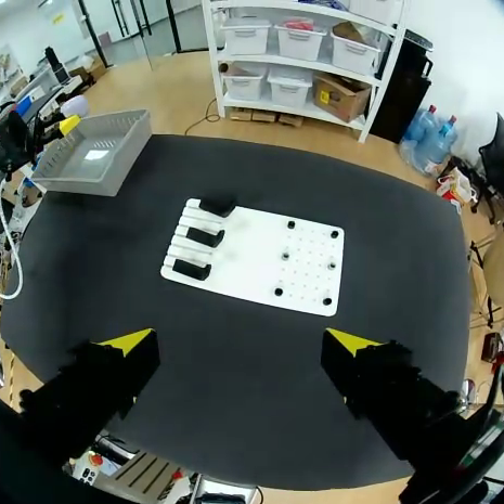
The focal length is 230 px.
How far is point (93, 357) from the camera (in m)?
0.06
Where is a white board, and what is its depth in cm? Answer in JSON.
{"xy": [262, 257], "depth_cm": 37.6}
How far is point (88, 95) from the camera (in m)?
2.12
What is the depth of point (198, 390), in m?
0.31
